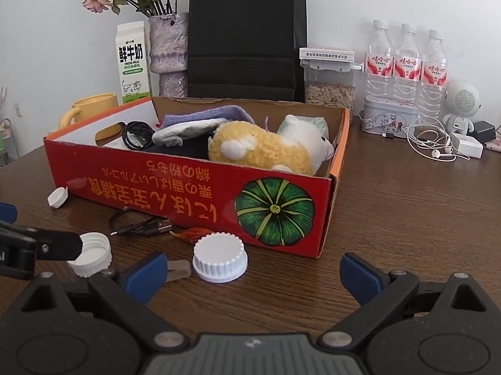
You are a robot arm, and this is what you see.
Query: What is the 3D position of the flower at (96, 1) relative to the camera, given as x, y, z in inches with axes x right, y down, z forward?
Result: [-14.5, -17.1, 19.0]
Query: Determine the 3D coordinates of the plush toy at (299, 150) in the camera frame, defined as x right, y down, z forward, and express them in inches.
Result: [1.6, -1.4, 10.2]
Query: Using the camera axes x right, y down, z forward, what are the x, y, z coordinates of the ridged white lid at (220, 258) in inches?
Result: [-0.9, 1.9, 7.7]
